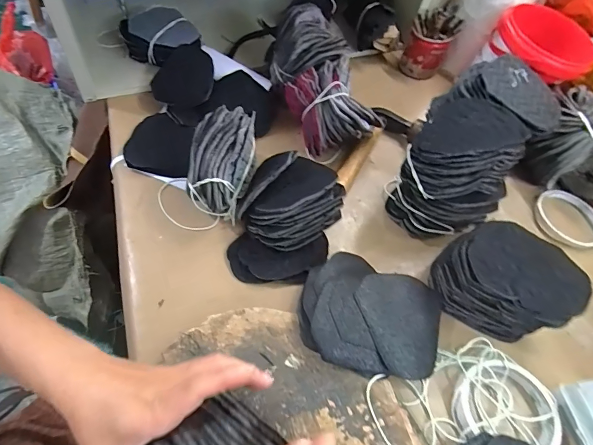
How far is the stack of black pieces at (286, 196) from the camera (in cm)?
45.0
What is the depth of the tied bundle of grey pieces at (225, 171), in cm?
46.1
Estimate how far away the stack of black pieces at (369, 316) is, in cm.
39.9
